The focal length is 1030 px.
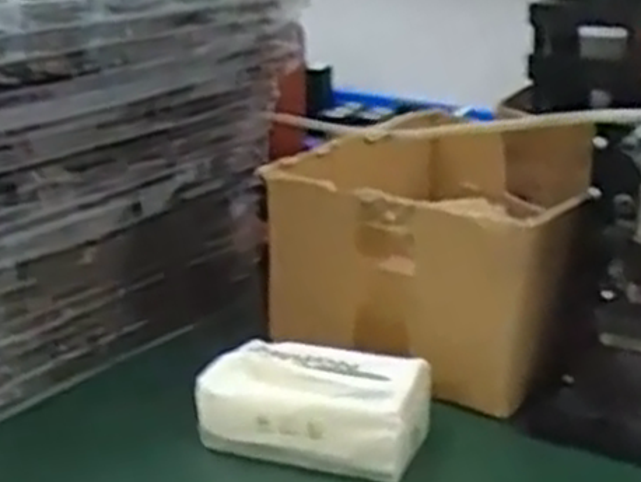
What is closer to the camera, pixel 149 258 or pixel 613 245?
pixel 613 245

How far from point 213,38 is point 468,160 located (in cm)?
23.7

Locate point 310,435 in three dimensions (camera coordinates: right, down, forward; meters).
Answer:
(-0.007, 0.127, 0.674)

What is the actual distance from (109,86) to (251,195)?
228 millimetres

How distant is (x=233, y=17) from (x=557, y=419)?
414mm

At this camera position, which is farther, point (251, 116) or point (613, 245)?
point (251, 116)

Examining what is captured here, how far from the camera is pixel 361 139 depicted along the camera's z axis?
875 mm

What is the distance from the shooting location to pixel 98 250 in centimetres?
79.3

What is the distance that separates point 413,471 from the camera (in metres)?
0.681

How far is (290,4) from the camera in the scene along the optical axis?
0.894 m

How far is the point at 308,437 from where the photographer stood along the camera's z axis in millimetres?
674

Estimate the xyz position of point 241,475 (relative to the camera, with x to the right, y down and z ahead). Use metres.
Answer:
(-0.053, 0.158, 0.686)

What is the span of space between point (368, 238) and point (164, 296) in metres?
0.197

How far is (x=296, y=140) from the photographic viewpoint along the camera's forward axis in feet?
3.172

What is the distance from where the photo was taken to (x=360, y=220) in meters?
0.766

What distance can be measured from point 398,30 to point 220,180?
532 millimetres

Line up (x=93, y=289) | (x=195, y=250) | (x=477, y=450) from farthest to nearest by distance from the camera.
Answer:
(x=195, y=250) → (x=93, y=289) → (x=477, y=450)

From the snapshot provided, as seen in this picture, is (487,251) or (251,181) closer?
(487,251)

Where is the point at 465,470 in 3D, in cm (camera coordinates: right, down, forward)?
(9.3, 14.9, 67.8)

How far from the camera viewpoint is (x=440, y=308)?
74.7cm

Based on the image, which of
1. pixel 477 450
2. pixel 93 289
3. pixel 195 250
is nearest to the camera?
pixel 477 450

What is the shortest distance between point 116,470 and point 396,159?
35.5cm

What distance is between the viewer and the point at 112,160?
2.580 feet
